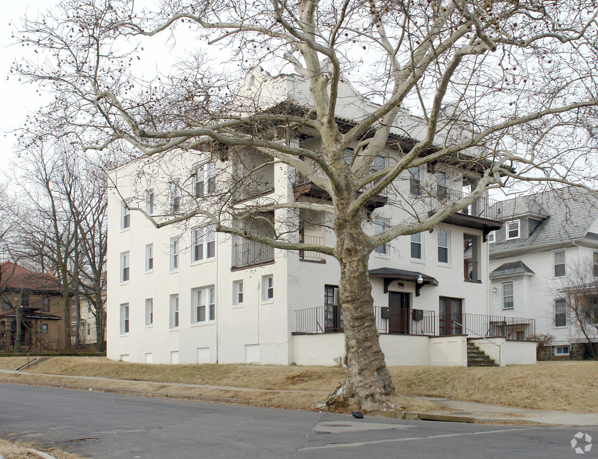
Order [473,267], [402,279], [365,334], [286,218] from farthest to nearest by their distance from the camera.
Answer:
[473,267]
[402,279]
[286,218]
[365,334]

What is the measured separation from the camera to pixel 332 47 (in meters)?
12.9

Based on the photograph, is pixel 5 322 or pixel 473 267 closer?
pixel 473 267

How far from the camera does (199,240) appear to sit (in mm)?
28172

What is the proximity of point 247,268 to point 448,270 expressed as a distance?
974cm

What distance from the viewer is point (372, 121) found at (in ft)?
45.4

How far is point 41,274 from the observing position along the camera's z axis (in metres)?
50.6

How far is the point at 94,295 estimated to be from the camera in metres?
53.1

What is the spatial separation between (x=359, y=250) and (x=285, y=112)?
16.7 ft

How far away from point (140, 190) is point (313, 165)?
1692 centimetres

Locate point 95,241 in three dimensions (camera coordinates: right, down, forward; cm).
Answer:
(-1619, 93, 4978)

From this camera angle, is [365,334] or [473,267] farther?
[473,267]

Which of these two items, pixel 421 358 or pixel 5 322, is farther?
pixel 5 322

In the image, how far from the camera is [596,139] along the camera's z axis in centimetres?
1478

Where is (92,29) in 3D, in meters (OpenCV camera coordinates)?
(-4.55, -4.41, 13.78)

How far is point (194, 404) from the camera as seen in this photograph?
15094 mm

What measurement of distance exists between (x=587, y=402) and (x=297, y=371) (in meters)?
8.91

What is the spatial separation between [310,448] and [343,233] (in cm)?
669

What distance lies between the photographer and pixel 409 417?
12.4m

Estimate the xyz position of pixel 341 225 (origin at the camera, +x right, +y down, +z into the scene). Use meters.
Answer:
(0.94, -0.08, 13.98)

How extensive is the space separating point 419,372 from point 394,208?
1018cm

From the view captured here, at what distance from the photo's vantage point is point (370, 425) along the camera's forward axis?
1059cm

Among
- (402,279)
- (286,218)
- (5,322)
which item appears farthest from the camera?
(5,322)
